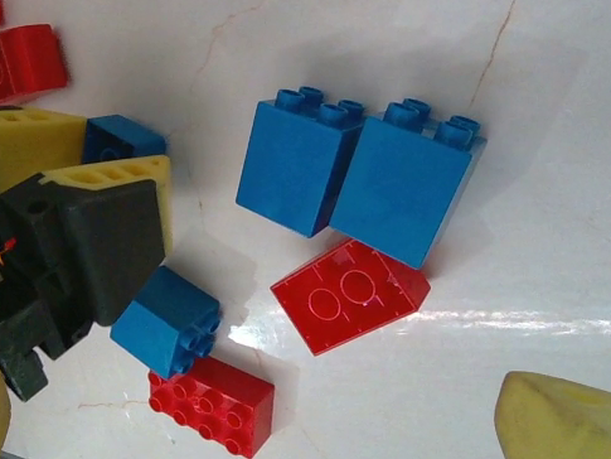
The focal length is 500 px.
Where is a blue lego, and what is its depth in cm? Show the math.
Position in the image: (166, 320)
Edge pixels: (142, 363), (200, 289)
Size in the image = √((200 - 142)² + (363 - 289)²) = 94 px
Real size ≈ 4.4 cm
Distance from the camera = focal length · real size / size in the image = 500 · 4.4 / 94 = 23.4 cm
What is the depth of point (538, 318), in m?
0.164
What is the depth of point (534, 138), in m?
0.151
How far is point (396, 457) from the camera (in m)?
0.210
